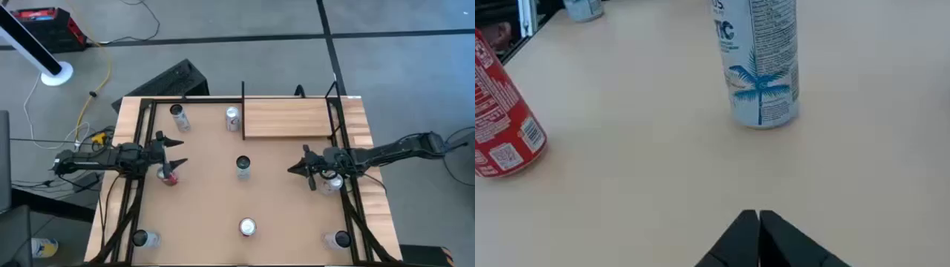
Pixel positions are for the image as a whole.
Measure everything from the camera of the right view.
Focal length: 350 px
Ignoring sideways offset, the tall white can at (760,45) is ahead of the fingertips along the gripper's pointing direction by 15 centimeters.
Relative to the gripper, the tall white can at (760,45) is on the right.
